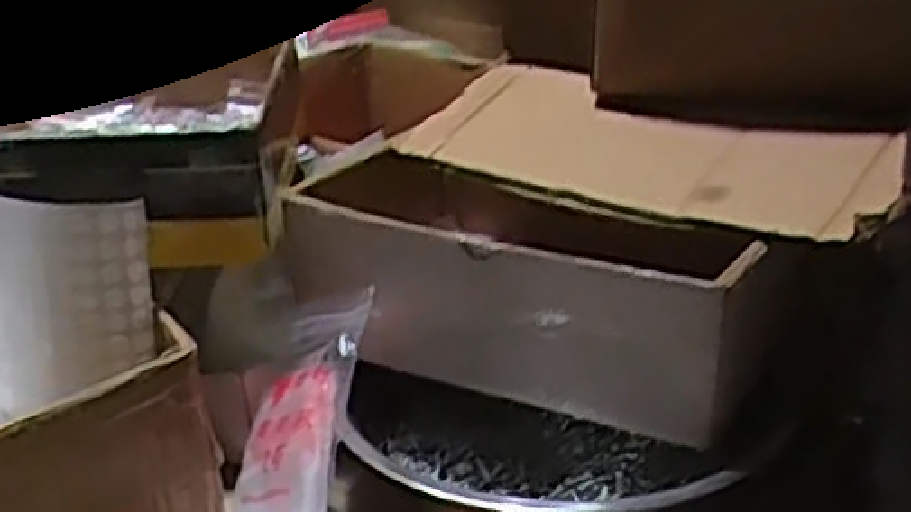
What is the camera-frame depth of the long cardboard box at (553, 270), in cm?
65.1
